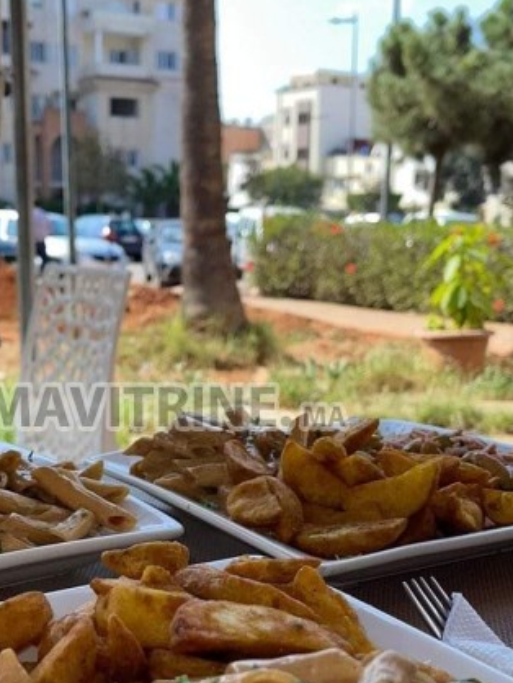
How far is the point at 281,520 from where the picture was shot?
50.1 inches

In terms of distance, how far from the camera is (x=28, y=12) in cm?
324

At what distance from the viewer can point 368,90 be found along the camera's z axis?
15166 mm

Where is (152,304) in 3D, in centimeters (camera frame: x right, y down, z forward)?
(-96, -34, 913)

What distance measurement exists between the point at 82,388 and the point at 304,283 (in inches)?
320

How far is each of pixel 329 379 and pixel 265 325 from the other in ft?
2.70

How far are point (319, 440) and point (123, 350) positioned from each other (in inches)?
251

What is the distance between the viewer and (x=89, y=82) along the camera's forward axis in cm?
2068

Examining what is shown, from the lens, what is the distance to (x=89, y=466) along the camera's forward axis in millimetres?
1458

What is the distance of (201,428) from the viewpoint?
1.66m

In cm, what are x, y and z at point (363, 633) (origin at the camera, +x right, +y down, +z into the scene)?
(10, 27, 92)

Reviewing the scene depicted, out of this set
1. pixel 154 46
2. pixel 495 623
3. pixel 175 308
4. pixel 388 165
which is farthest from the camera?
pixel 154 46

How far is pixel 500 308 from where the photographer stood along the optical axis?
9.10 meters

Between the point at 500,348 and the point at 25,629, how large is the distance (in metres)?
7.67

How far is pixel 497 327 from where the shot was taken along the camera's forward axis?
9.10 meters

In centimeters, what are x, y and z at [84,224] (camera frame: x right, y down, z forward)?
(-257, -174, 1466)

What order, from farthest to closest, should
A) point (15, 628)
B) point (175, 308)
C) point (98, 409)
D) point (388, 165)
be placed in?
point (388, 165), point (175, 308), point (98, 409), point (15, 628)

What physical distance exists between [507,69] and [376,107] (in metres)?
1.92

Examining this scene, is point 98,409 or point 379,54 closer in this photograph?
point 98,409

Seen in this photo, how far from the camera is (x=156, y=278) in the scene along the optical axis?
465 inches

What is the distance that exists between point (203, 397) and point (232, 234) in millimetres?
6204

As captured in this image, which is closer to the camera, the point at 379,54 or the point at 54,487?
the point at 54,487

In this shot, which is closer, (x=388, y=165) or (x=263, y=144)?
(x=388, y=165)
